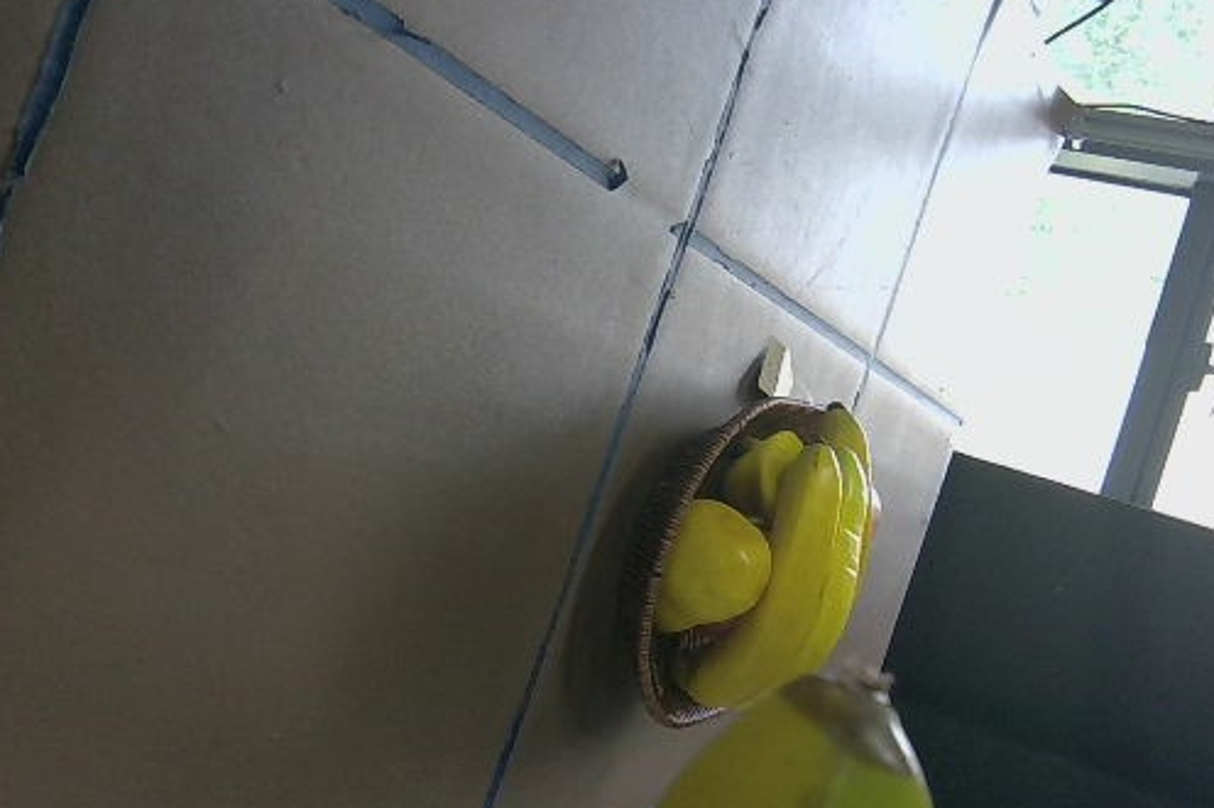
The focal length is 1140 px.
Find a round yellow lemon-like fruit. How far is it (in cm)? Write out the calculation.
Pixel: (718, 561)
Endpoints: (699, 622), (736, 513)
Span in the image = √((736 - 699)² + (622 - 513)²) = 115 px
Actual span ≈ 6.8 cm
Distance = focal length × actual span / span in the image = 1140 × 6.8 / 115 = 67.4 cm
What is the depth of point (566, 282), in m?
0.58
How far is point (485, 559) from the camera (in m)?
0.59
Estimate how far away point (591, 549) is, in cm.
67.4
